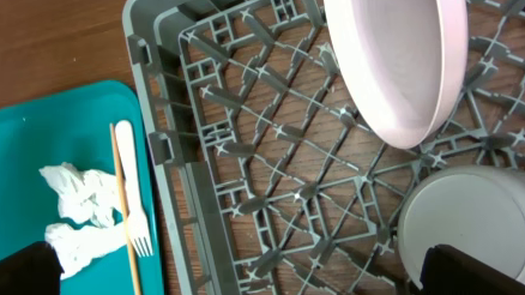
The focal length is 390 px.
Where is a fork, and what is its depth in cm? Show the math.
Location: (138, 226)
Edges: (120, 122), (142, 255)
Size in the image = √((142 − 120)² + (255 − 122)²) = 135 px
Physical size ≈ 15.5 cm
Distance = focal length × physical size / size in the image = 390 × 15.5 / 135 = 44.8 cm
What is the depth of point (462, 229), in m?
0.258
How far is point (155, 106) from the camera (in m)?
0.357
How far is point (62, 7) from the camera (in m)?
0.525
